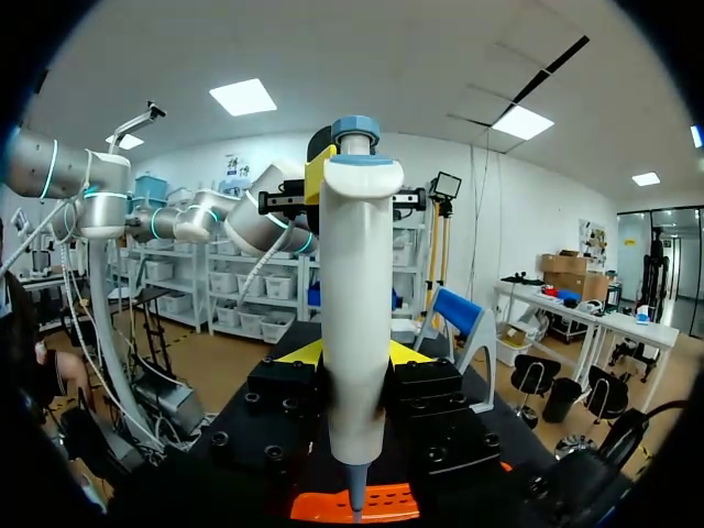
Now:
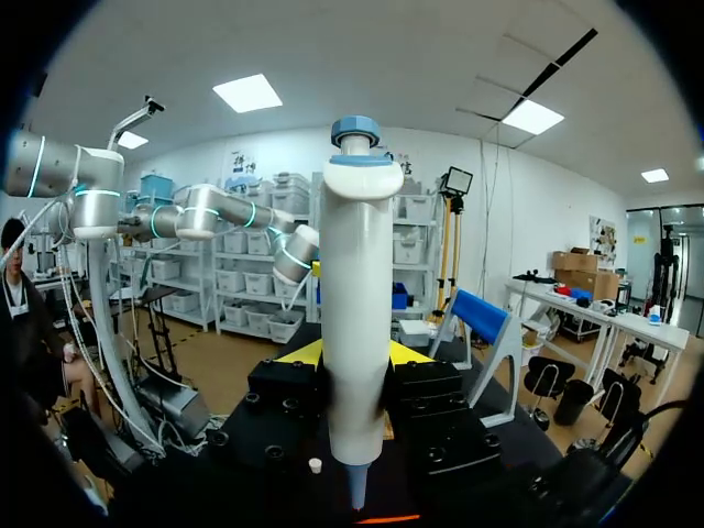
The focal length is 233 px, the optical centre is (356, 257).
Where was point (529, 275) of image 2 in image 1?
[517, 277]
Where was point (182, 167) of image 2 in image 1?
[176, 169]
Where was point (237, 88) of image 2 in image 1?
[232, 92]
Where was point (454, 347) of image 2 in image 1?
[439, 344]
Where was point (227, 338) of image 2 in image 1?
[219, 338]
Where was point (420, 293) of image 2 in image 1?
[409, 294]
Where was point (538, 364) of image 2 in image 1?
[524, 362]
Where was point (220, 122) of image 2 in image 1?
[215, 125]
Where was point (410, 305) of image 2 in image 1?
[399, 306]
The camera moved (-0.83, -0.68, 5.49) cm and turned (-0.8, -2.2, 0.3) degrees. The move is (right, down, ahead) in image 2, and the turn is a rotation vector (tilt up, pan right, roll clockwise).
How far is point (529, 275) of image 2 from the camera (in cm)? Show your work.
Same point in image 1: (517, 277)
Lens distortion: too large to triangulate
Depth by eye ≈ 206.1 cm
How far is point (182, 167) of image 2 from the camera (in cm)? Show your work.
Same point in image 1: (176, 169)
Lens distortion: too large to triangulate
Depth by eye ≈ 273.7 cm
